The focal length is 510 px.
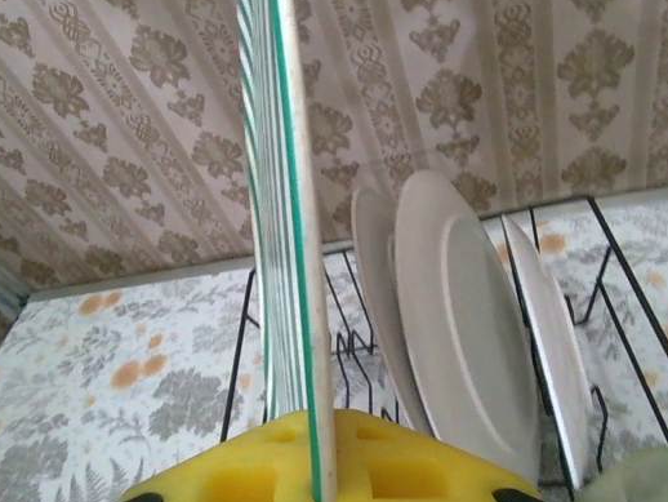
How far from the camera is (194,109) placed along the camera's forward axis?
22.57 inches

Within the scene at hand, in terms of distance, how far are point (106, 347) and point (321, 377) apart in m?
0.707

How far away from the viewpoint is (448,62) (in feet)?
1.658

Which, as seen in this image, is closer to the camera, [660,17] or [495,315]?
[495,315]

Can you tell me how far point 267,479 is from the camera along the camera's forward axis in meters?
0.071

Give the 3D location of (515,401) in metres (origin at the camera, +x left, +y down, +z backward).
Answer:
(-0.127, 0.106, -0.359)

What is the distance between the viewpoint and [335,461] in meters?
0.066

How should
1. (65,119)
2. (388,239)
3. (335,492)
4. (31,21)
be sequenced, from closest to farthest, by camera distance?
1. (335,492)
2. (388,239)
3. (31,21)
4. (65,119)

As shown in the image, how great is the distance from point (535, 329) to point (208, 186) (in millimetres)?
478

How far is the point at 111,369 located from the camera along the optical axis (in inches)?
25.87

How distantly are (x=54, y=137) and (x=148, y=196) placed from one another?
13.6 cm

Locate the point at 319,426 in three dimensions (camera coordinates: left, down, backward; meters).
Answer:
(0.002, 0.022, -0.065)

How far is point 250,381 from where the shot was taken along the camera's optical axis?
57.1 centimetres

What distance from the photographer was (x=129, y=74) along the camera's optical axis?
1.795ft

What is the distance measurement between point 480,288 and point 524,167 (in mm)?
279

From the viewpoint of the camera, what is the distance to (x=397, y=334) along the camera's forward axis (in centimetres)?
28.1

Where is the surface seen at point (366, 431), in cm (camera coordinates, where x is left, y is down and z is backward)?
(-0.5, 2.9, -8.2)

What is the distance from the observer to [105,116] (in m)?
0.593

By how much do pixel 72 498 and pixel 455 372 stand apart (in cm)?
47.8

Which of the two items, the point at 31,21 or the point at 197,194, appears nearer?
the point at 31,21

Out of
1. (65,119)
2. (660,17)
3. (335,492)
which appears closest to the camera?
(335,492)

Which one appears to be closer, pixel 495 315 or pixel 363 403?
pixel 495 315

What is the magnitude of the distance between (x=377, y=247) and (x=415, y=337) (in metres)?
0.067
